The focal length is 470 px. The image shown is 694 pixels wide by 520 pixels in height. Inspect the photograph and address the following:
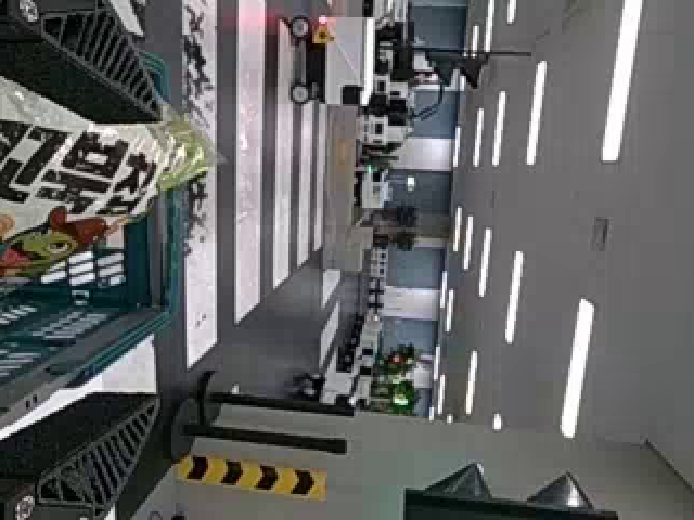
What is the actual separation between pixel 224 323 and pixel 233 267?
1.216 ft

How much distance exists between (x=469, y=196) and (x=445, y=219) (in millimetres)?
3392

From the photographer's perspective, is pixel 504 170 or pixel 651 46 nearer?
pixel 651 46

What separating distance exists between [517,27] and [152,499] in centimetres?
777.0

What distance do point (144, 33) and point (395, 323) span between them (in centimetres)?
1400.1

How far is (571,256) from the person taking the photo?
175.75 inches

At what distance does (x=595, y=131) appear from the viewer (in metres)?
4.13

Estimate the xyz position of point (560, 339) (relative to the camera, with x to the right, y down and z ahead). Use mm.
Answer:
(2049, 761, 4553)

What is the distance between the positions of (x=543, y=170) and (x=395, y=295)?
9.89 meters

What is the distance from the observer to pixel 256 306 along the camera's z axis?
3723 millimetres

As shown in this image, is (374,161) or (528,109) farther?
(374,161)

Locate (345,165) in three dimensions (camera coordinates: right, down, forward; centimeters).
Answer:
(-2.2, -150.7, 750.5)

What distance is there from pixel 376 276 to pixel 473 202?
5.05 metres

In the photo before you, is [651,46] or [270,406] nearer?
[270,406]

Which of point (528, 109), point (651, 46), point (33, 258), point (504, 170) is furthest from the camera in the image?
point (504, 170)

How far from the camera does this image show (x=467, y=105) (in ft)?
40.38

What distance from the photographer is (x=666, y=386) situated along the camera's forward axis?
9.130 feet

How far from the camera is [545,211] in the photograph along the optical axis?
5380 mm

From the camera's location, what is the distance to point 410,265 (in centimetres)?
1498.9

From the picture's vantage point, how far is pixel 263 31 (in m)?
3.31

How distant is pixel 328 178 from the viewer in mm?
6536

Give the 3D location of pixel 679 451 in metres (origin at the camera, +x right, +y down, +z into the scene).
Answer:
(1.823, 1.054, 2.601)

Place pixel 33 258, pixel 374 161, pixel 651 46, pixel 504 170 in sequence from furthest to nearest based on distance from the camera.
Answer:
pixel 374 161
pixel 504 170
pixel 651 46
pixel 33 258
